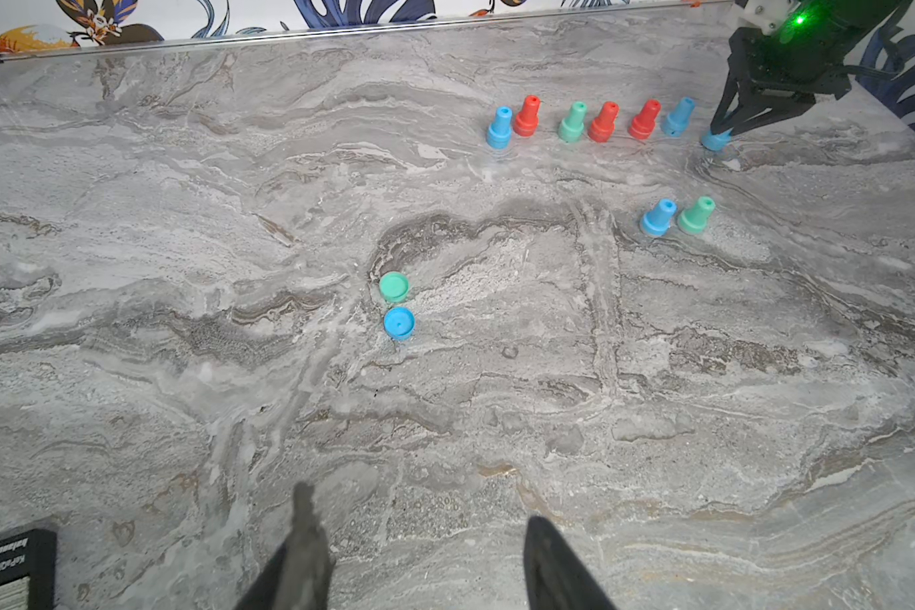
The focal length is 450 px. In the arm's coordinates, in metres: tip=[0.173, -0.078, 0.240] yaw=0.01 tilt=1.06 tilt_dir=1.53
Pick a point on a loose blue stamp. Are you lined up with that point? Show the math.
Loose blue stamp: at (657, 217)
Going straight down, the gripper lands at: (392, 586)
Error right in the image ≈ 0.249 m
Error up in the image ≈ 0.291 m
Image right, in the arm's axes = (cos(yaw), sin(yaw)) = (cos(0.01), sin(0.01)) = (1.000, 0.010)
Image up, in the arm's axes = (-sin(yaw), cos(yaw)) = (-0.010, 1.000)
Move = error right · image right + error up · image up = 0.249 · (1.000, 0.010) + 0.291 · (-0.010, 1.000) = (0.246, 0.293) m
Target = tip + move = (0.173, -0.078) + (0.246, 0.293) = (0.419, 0.215) m
Distance to move = √(0.246² + 0.293²) = 0.383 m
Lined up (within 0.02 m)? 0.383 ≥ 0.02, so no
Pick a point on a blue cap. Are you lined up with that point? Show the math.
Blue cap: at (399, 324)
Going straight down, the gripper lands at: (392, 586)
Error right in the image ≈ -0.002 m
Error up in the image ≈ 0.178 m
Image right, in the arm's axes = (cos(yaw), sin(yaw)) = (cos(0.01), sin(0.01)) = (1.000, 0.010)
Image up, in the arm's axes = (-sin(yaw), cos(yaw)) = (-0.010, 1.000)
Move = error right · image right + error up · image up = -0.002 · (1.000, 0.010) + 0.178 · (-0.010, 1.000) = (-0.004, 0.178) m
Target = tip + move = (0.173, -0.078) + (-0.004, 0.178) = (0.169, 0.100) m
Distance to move = √((-0.004)² + 0.178²) = 0.178 m
Lined up (within 0.02 m)? 0.178 ≥ 0.02, so no
